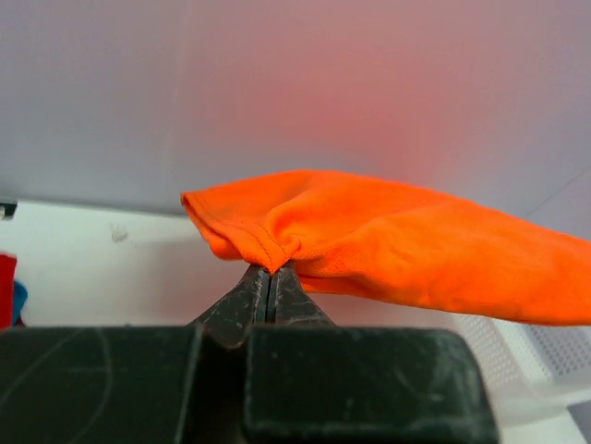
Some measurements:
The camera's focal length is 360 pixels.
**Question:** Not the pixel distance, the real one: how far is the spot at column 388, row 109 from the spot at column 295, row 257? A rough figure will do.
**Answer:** Roughly 48 cm

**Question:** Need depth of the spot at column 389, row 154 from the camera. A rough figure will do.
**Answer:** Roughly 64 cm

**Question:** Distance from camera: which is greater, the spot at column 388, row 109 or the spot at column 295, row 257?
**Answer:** The spot at column 388, row 109

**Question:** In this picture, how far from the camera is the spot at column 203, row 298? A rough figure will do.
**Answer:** Roughly 58 cm

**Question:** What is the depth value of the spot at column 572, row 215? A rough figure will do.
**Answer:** Roughly 77 cm

